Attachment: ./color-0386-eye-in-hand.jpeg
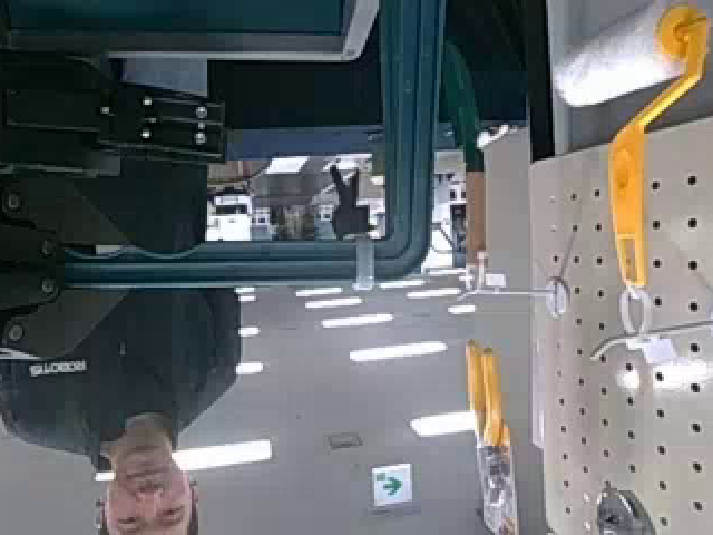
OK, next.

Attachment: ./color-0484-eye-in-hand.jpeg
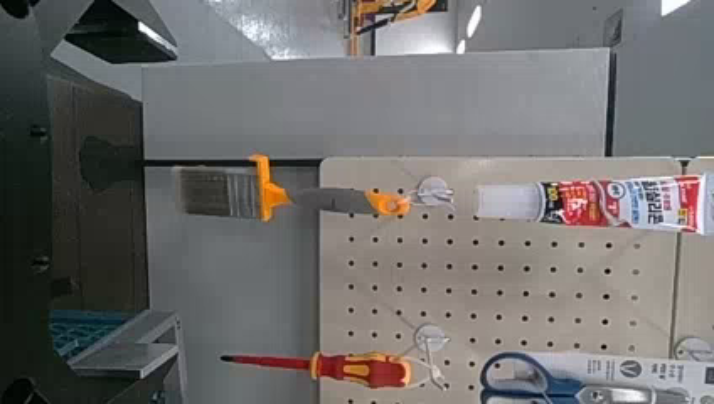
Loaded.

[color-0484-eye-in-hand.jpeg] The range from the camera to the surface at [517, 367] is 1 ft.
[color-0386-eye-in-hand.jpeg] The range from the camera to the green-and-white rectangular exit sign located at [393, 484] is 11 ft.
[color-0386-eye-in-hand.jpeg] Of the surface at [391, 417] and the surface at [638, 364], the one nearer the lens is the surface at [638, 364].
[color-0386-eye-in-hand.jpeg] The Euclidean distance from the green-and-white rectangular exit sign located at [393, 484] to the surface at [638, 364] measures 11 ft.
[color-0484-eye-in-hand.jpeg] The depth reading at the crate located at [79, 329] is 1 ft.
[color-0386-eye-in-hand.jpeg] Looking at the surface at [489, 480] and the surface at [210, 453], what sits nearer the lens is the surface at [489, 480].
